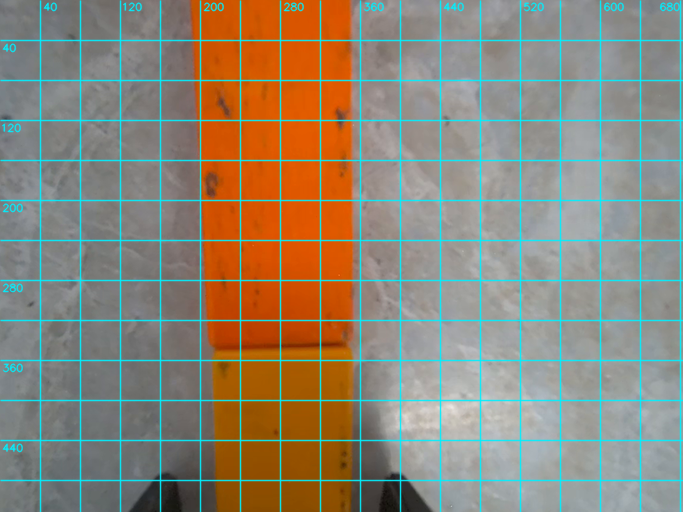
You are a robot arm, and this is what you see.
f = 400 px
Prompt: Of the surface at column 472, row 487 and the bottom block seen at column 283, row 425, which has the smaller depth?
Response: the bottom block seen at column 283, row 425

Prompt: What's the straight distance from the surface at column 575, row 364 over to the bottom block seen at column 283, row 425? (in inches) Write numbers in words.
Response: three inches

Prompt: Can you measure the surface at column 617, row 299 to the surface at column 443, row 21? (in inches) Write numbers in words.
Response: three inches

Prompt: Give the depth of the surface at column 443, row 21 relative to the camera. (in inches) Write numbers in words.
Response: four inches

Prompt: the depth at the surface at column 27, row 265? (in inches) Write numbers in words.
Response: three inches

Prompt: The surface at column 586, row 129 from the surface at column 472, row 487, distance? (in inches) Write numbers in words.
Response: three inches

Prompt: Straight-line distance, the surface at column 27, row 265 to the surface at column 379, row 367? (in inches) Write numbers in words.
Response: three inches

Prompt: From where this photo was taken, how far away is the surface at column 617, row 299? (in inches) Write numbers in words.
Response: four inches

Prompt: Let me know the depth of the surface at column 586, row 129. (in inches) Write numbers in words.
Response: four inches

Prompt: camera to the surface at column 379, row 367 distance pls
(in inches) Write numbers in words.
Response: four inches

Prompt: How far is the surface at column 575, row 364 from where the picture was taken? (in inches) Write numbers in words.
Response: four inches

